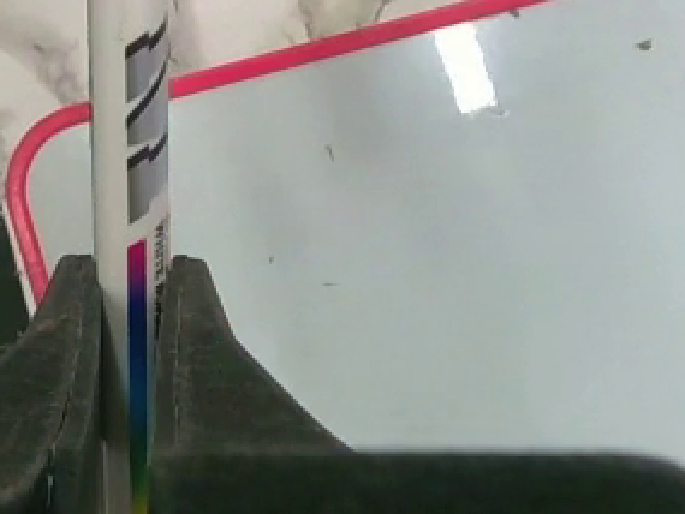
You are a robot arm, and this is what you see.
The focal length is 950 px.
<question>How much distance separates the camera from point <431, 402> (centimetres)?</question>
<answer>It's roughly 29 centimetres from the lens.</answer>
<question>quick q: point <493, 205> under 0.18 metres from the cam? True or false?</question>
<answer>false</answer>
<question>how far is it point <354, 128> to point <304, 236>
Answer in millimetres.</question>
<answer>I get 34 millimetres.</answer>
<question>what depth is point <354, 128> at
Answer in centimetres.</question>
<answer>It's roughly 27 centimetres from the lens.</answer>
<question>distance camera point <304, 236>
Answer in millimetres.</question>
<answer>It's roughly 277 millimetres from the lens.</answer>
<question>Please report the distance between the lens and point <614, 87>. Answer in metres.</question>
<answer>That's 0.28 metres.</answer>
